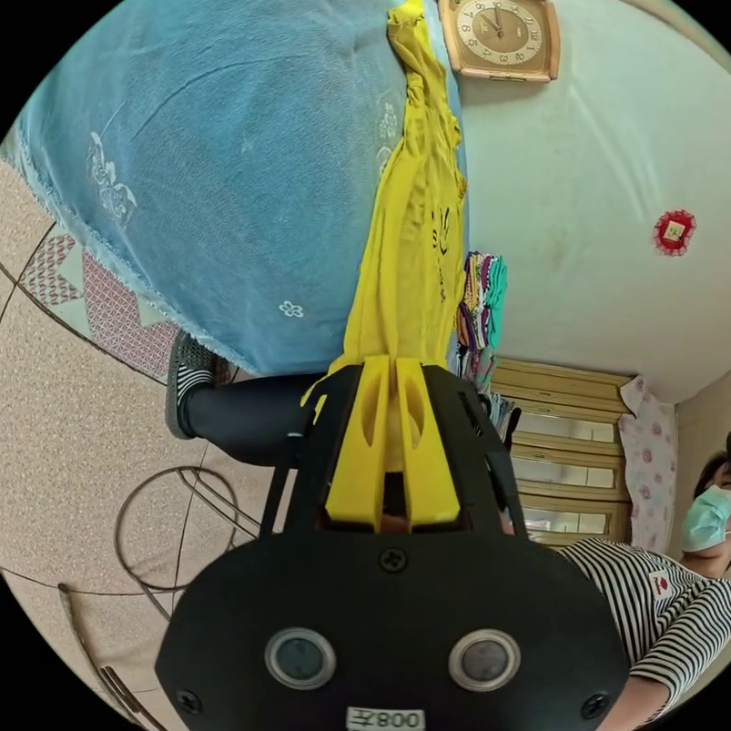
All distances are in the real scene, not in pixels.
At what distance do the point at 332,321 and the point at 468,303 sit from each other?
99.7 centimetres

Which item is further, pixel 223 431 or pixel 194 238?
pixel 223 431

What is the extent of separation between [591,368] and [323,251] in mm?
2725

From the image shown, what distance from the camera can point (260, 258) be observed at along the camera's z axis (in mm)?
177

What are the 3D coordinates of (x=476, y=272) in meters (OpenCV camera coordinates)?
(0.538, -0.462, 1.139)

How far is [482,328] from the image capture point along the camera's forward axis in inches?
45.55

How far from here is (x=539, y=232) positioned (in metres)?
1.038

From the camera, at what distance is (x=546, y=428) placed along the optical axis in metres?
1.814

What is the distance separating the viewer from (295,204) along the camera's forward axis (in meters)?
0.148

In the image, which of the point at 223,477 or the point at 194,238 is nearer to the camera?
the point at 194,238

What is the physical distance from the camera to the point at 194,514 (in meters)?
0.632

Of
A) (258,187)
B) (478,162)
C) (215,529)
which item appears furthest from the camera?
(478,162)

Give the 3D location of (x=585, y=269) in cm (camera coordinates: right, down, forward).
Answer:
(126.3, -57.0, 107.9)

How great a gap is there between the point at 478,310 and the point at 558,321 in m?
1.026

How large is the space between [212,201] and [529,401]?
2356 millimetres

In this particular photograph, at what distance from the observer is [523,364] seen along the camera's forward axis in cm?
205.9

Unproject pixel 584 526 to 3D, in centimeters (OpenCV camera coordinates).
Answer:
(178.6, 136.2, 136.4)

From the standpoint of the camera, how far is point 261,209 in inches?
5.56

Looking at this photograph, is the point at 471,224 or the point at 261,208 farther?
the point at 471,224

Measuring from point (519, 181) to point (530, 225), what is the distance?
0.256 meters

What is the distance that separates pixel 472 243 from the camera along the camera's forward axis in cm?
127.8

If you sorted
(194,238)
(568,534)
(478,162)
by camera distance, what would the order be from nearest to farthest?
(194,238) → (478,162) → (568,534)

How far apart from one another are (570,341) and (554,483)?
1193 millimetres
